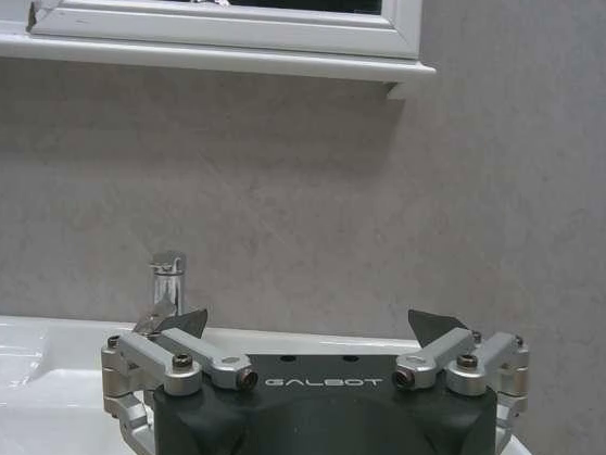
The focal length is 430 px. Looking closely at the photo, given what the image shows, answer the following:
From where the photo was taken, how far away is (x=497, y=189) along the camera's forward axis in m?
0.653

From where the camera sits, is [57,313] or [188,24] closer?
[188,24]

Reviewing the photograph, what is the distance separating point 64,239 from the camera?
0.627m

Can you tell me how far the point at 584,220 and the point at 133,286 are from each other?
69.8cm

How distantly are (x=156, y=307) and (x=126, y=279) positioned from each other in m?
0.135

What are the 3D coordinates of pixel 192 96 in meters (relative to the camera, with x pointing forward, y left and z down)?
(0.621, 0.164, -0.196)

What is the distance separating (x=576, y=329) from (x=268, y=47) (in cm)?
62.3

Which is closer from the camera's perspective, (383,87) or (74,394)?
(74,394)

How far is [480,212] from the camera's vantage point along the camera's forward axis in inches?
25.74

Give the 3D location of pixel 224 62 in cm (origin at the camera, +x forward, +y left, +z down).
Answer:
(51.6, 9.8, -20.4)

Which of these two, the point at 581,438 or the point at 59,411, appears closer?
the point at 59,411

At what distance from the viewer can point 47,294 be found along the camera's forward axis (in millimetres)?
631

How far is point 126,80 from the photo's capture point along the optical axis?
0.615 metres

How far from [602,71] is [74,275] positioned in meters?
0.858

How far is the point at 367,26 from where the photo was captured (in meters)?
0.516

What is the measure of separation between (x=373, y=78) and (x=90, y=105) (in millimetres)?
412

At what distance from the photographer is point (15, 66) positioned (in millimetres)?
607

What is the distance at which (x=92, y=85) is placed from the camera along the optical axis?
0.613m

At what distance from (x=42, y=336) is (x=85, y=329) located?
61 millimetres

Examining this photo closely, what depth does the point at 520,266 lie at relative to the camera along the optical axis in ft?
2.174

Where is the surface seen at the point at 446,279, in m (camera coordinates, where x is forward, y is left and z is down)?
(0.659, -0.219, 0.080)
